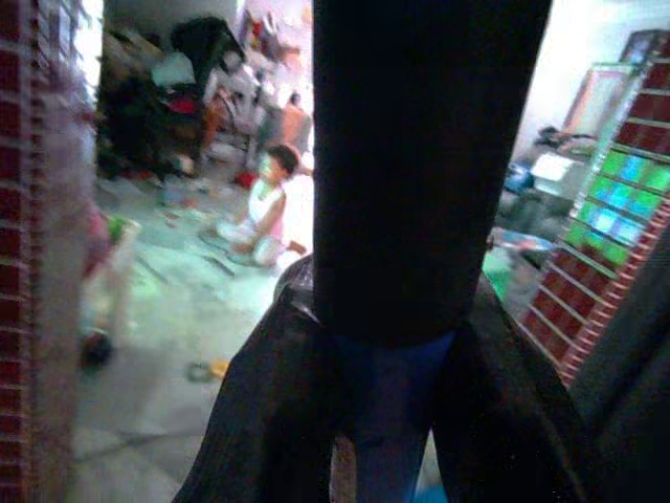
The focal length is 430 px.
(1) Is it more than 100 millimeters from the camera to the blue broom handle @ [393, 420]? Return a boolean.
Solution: False
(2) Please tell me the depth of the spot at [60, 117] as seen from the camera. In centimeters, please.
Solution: 50.5 centimeters.
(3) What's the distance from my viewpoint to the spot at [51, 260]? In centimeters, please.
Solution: 55.6 centimeters.
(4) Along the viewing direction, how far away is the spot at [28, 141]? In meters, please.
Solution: 0.458 meters.
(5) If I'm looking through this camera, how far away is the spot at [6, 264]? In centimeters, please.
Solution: 50.8 centimeters.
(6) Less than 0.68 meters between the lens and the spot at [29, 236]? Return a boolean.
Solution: True
